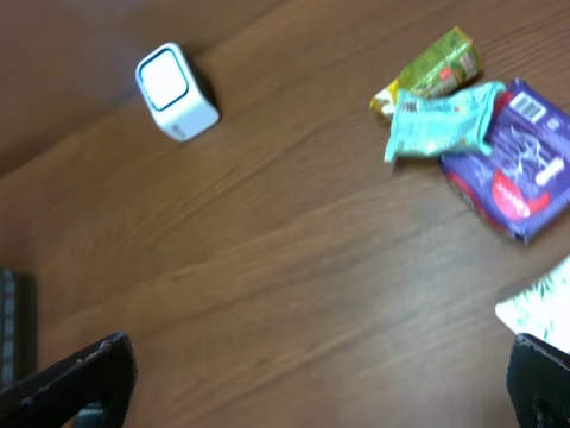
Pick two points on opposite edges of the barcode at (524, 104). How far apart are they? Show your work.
Actual size ~ 3.3 cm
Endpoints: (515, 98), (541, 116)
Size in pixels = sqrt((541 - 515)**2 + (116 - 98)**2) = 32 px
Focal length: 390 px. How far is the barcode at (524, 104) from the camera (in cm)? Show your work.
Depth = focal length * actual size / size in pixels = 390 * 3.3 / 32 = 40.2 cm
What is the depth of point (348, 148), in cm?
52.6
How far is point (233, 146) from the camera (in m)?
0.61
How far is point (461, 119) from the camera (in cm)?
40.1
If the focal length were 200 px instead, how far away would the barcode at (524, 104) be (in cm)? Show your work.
Depth = focal length * actual size / size in pixels = 200 * 3.3 / 32 = 20.6 cm
